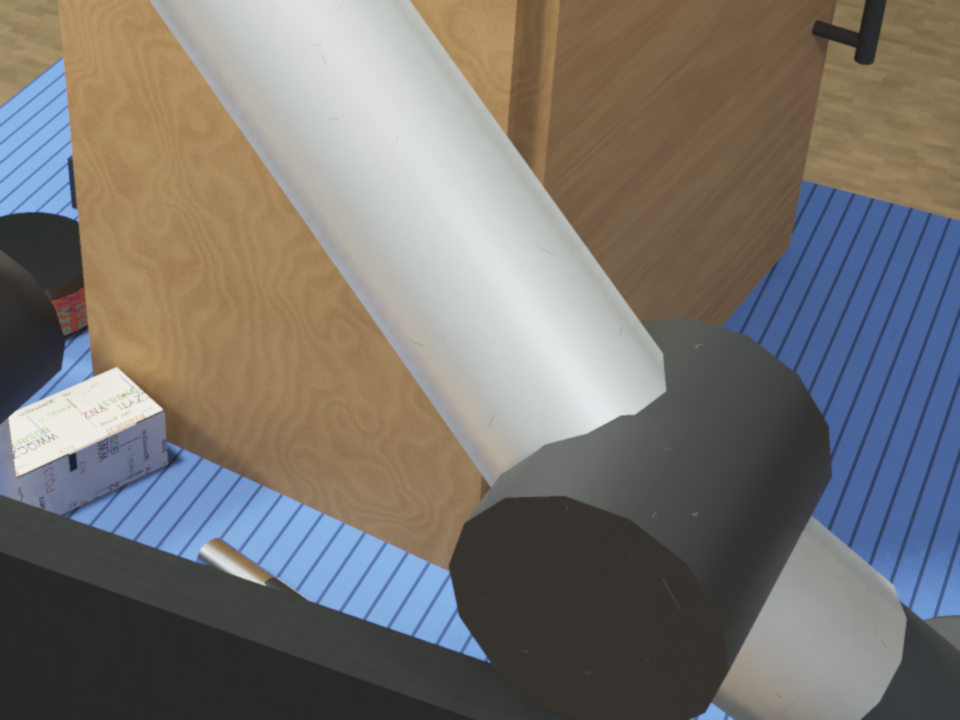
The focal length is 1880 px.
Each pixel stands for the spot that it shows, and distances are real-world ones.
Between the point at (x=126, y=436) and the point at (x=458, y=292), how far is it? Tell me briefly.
About 51.6 cm apart.
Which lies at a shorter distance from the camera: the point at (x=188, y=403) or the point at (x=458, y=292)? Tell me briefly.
The point at (x=458, y=292) is nearer the lens.
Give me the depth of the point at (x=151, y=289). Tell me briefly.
The point at (x=151, y=289) sits about 90.6 cm away.
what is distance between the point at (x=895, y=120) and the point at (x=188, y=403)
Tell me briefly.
roughly 211.6 cm
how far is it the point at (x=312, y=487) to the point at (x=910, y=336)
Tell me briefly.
Around 36.7 cm.
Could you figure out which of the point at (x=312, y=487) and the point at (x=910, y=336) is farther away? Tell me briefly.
I think the point at (x=910, y=336).
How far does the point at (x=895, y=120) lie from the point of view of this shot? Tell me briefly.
286.6 cm or so.
